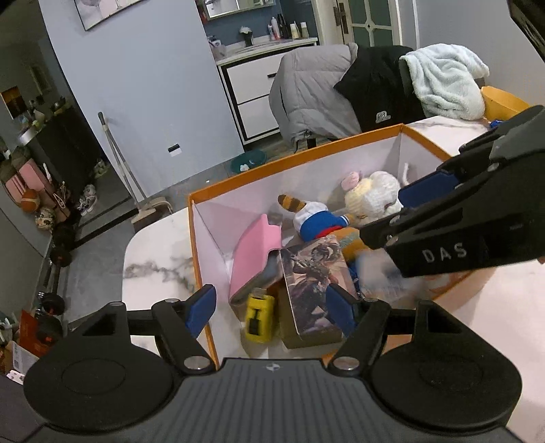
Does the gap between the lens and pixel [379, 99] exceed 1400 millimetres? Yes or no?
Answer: No.
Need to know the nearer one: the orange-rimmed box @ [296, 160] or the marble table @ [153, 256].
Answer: The orange-rimmed box.
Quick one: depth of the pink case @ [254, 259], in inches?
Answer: About 10.8 inches.
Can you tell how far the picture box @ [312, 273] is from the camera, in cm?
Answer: About 22.5 centimetres.
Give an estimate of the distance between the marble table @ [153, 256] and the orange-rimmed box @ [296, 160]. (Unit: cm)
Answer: About 27.9 centimetres.
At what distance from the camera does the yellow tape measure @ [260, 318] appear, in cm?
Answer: About 22.8 centimetres.
